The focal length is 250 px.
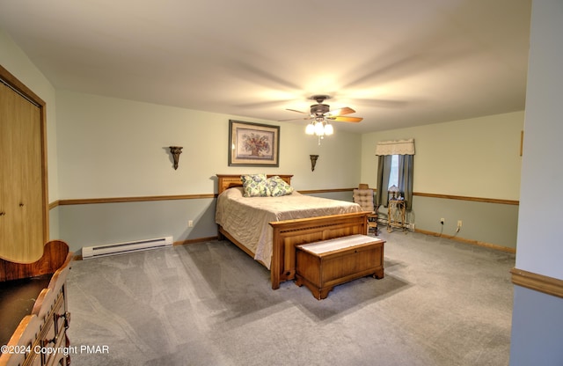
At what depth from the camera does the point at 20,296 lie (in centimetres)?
103

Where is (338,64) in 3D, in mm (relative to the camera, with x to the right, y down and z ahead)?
(523, -1090, 2270)

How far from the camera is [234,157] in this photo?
14.9 ft

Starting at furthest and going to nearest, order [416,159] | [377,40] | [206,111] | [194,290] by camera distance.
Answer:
[416,159], [206,111], [194,290], [377,40]

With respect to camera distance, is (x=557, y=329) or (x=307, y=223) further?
(x=307, y=223)

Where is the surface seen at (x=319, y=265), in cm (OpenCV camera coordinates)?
(38, 81, 244)

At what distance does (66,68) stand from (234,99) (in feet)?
5.90

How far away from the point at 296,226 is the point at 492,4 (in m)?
2.30

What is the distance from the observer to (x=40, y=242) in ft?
8.03

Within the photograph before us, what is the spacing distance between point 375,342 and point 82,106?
4.37 metres

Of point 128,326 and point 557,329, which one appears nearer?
point 557,329

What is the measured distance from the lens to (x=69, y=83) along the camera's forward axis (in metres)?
2.96

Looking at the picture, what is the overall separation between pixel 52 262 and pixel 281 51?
206 cm

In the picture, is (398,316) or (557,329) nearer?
(557,329)

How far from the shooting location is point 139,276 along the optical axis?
2912 millimetres

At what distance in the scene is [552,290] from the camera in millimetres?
1074

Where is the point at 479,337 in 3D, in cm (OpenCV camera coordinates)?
(156, 122, 194)

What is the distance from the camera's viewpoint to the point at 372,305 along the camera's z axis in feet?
7.76

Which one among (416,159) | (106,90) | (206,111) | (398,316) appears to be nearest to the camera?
(398,316)

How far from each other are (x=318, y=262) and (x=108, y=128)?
136 inches

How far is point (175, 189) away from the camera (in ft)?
13.4

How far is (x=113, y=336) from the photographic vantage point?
1894 millimetres

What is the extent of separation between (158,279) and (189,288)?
47 centimetres
